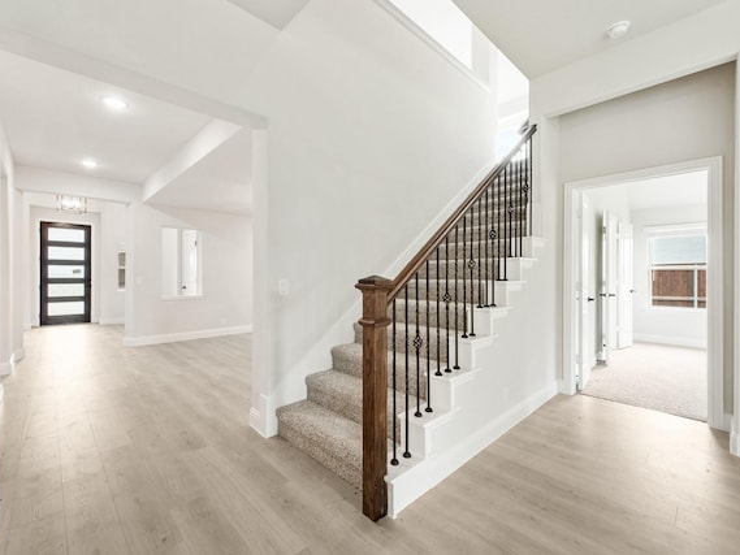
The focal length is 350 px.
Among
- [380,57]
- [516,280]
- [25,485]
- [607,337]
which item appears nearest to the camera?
[25,485]

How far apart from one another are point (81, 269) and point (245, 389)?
823cm

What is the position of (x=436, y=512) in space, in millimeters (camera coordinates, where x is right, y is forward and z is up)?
(357, 1916, -1273)

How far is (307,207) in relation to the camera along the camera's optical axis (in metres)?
3.00

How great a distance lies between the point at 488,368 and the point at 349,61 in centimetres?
305

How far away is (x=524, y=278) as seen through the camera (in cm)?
318

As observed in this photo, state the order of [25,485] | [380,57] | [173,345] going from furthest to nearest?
[173,345]
[380,57]
[25,485]

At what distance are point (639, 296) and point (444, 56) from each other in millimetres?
6230

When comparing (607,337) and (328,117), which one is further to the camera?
(607,337)

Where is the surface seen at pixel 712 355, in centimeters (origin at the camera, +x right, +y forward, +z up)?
(281, 295, -64)

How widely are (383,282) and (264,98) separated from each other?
1.84 meters

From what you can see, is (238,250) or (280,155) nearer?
(280,155)

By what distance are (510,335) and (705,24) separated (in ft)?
8.96

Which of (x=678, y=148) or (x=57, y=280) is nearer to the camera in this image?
(x=678, y=148)

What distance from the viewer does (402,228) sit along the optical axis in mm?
3952

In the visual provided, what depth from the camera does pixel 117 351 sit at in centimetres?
581

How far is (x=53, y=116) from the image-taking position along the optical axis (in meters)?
3.60

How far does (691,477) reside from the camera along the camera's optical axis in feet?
7.42

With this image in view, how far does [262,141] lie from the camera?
2773 mm

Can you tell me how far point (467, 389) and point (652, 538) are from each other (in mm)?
1108

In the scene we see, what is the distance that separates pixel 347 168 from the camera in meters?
3.34

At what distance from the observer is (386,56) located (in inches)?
150

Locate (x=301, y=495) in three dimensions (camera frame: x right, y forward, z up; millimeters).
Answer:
(-402, 2044, -1269)
